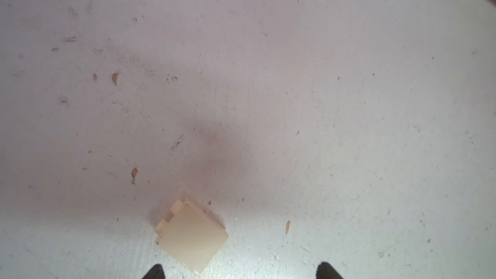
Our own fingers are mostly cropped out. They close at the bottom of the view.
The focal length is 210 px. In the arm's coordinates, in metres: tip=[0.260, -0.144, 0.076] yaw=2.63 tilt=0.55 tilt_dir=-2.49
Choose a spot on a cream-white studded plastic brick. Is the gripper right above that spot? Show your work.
Cream-white studded plastic brick: pixel (191, 237)
Spot straight below the gripper: (217, 235)
Offset right in the picture ≈ -0.019 m
Offset up in the picture ≈ 0.001 m
Picture right, in the arm's axes = (cos(yaw), sin(yaw)) = (cos(2.63), sin(2.63)) = (-0.872, 0.490)
Picture up, in the arm's axes = (-sin(yaw), cos(yaw)) = (-0.490, -0.872)
Move = offset right × picture right + offset up × picture up = -0.019 × (-0.872, 0.490) + 0.001 × (-0.490, -0.872) = (0.016, -0.010) m
Target = tip + move = (0.260, -0.144) + (0.016, -0.010) = (0.276, -0.154) m
Distance to move = √(0.016² + (-0.010)²) = 0.019 m
Lined up (within 0.02 m)? 0.019 < 0.02, so yes
